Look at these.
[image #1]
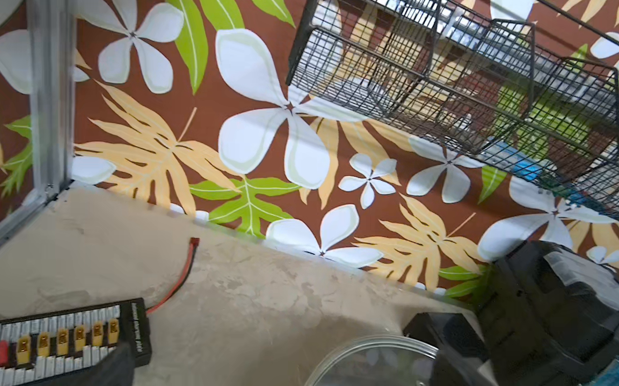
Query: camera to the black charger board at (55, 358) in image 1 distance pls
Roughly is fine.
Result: 26 cm
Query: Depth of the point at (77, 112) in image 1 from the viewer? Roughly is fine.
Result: 44 cm
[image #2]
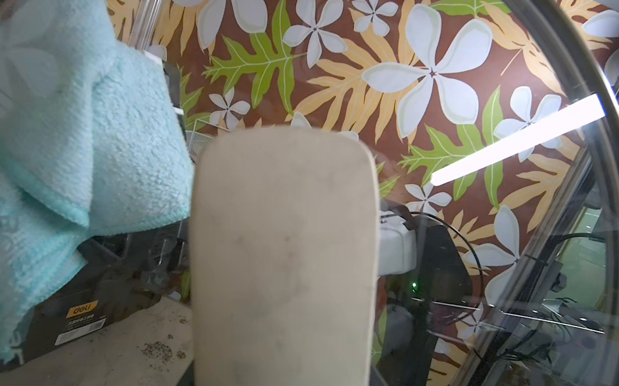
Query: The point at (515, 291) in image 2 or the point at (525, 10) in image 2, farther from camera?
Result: the point at (515, 291) in image 2
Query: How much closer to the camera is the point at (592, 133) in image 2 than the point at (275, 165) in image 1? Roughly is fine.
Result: 36 cm
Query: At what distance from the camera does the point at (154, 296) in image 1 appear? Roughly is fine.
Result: 37 cm
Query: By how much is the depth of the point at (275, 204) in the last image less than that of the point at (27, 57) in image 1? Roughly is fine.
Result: 30 cm
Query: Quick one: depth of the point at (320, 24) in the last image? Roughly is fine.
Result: 69 cm
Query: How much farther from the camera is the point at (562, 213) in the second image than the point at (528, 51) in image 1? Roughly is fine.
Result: 30 cm
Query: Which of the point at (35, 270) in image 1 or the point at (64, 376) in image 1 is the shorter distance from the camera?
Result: the point at (64, 376) in image 1
